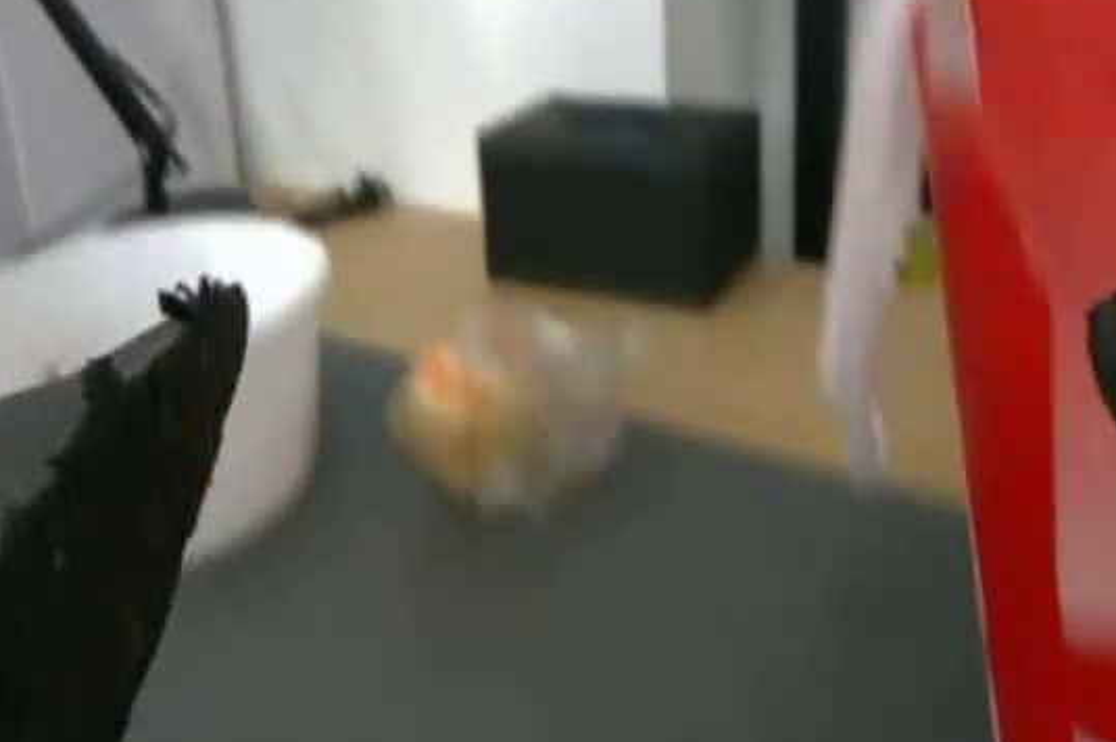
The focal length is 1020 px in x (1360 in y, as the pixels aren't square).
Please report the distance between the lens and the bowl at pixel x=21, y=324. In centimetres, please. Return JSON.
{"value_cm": 63.9}
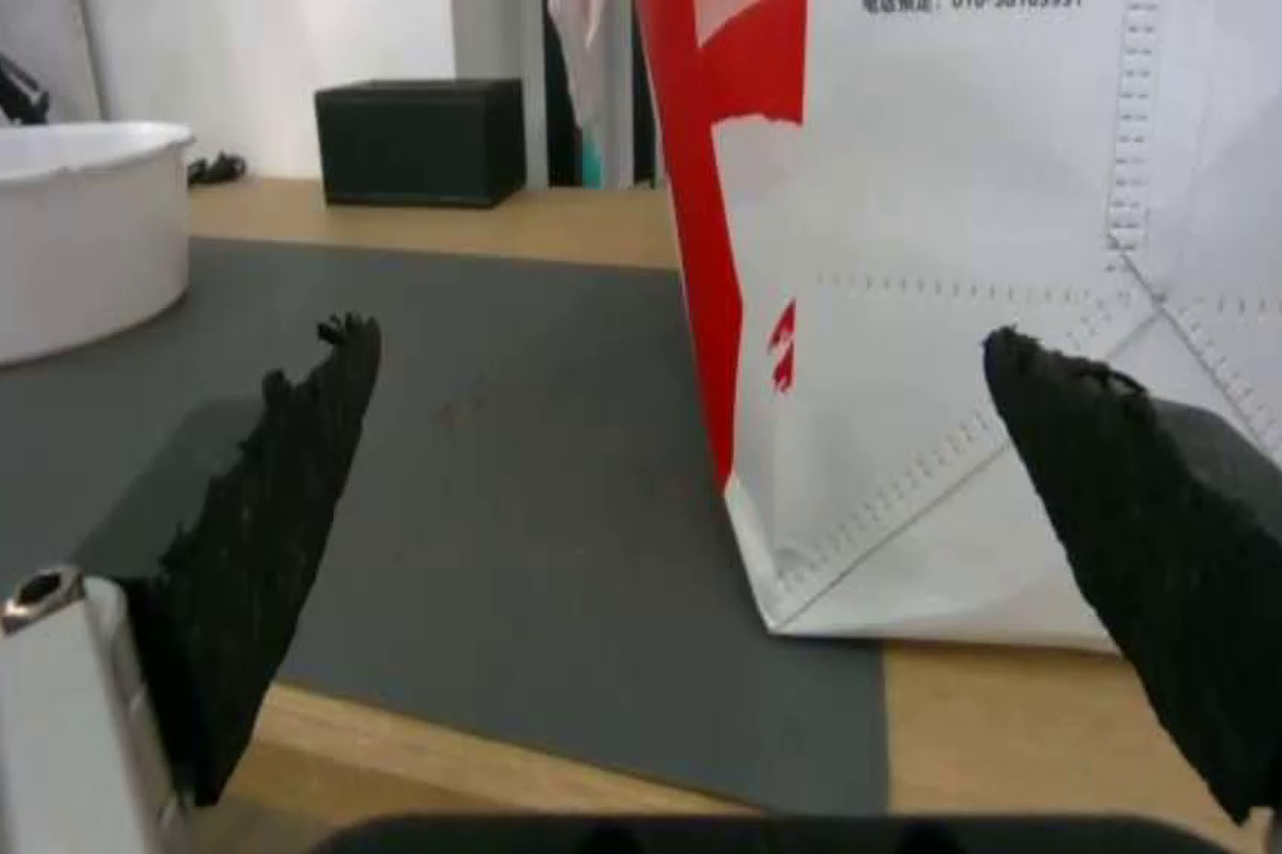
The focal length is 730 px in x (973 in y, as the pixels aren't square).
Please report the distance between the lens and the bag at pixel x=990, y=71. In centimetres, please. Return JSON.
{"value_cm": 21.0}
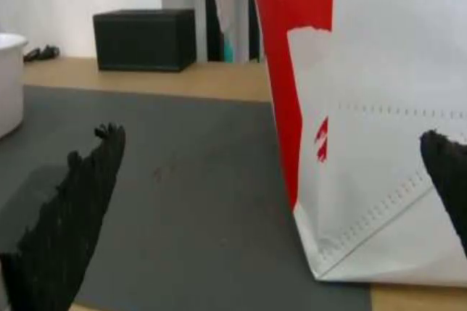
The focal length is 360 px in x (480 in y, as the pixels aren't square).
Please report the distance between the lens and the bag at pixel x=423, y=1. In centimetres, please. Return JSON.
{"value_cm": 20.9}
